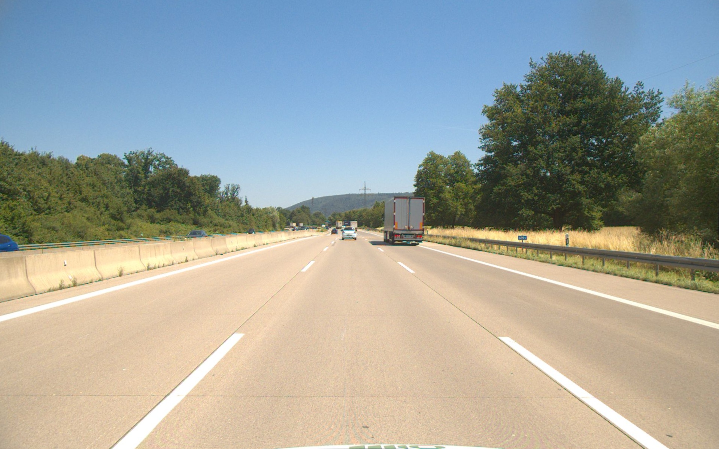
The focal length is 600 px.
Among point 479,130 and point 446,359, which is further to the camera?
point 479,130

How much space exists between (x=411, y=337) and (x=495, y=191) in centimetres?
5548

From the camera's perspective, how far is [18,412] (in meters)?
4.91

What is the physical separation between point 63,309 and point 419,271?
494 inches

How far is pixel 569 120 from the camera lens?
62599mm

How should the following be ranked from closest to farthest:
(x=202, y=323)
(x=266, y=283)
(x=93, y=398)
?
(x=93, y=398)
(x=202, y=323)
(x=266, y=283)

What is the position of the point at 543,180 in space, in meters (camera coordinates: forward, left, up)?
(64.18, -18.95, 4.11)

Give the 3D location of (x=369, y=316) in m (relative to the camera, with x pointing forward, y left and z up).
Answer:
(10.29, -0.07, -1.55)

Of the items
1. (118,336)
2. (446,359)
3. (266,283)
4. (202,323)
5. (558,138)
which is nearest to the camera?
(446,359)

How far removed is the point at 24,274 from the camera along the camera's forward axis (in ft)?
41.9

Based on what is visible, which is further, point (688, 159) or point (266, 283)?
point (688, 159)

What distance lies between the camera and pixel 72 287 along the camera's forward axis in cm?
1448

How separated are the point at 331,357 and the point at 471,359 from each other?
64.2 inches

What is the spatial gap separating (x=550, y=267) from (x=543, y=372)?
59.7ft

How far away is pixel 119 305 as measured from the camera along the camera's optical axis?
37.4 feet

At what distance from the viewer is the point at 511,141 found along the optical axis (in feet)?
211

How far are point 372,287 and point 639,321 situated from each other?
683cm

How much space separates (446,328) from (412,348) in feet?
5.81

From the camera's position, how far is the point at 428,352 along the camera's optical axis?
289 inches

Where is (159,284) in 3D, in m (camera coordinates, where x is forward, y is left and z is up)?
(15.61, 5.32, -1.56)

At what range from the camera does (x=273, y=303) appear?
12.0 m

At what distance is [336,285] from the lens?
1562 centimetres

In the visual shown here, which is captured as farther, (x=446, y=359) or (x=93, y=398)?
(x=446, y=359)
